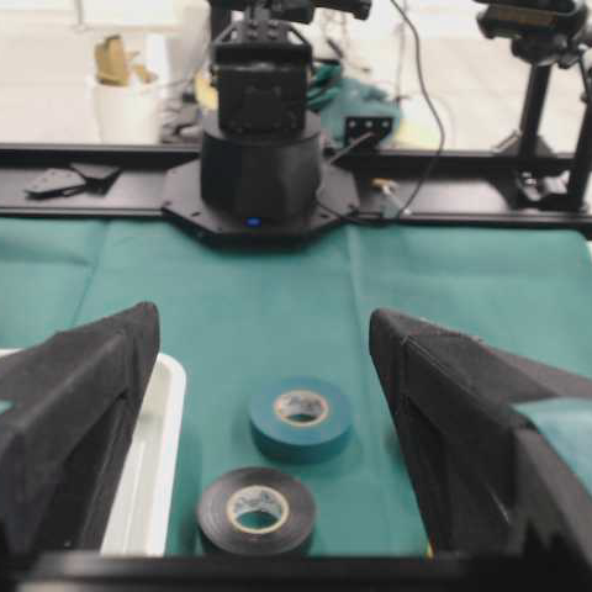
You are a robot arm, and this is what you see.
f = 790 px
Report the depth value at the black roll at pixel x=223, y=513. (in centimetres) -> 47.2 cm
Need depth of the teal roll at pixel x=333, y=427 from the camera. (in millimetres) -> 538 mm
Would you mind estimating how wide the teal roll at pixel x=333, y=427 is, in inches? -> 2.8 in
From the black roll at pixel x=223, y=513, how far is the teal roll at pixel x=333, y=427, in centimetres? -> 10.6 cm
